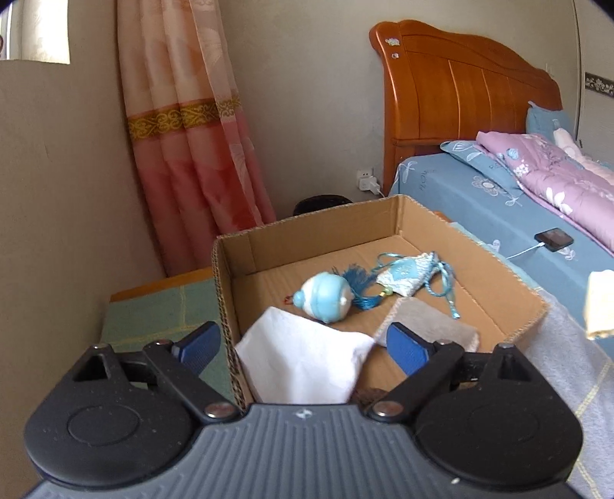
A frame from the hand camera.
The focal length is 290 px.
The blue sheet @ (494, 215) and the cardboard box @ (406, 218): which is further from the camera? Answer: The more distant is the blue sheet.
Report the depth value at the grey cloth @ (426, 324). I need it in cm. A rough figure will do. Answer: The depth is 24 cm.
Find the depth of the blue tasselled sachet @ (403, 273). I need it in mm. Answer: Maybe 295 mm.
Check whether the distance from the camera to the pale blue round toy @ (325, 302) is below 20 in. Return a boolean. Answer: true
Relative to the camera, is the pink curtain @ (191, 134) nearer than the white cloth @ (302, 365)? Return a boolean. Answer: false
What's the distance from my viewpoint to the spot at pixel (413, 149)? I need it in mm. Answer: Maybe 1083 mm.
